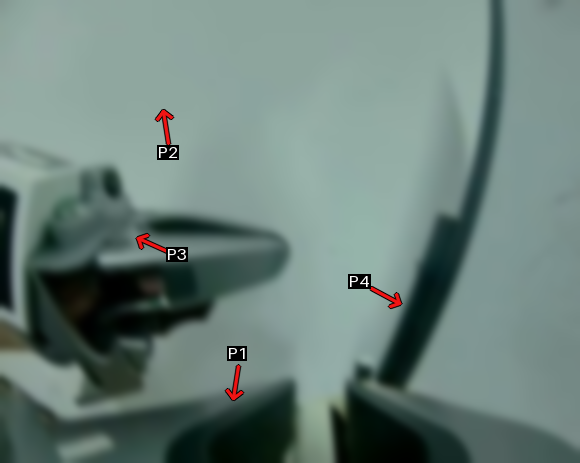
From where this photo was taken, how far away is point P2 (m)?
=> Approximately 0.404 m
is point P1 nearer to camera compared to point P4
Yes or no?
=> Yes
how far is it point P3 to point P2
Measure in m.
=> Approximately 0.427 m
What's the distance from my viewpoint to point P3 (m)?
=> Approximately 0.105 m
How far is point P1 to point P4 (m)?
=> Approximately 0.441 m
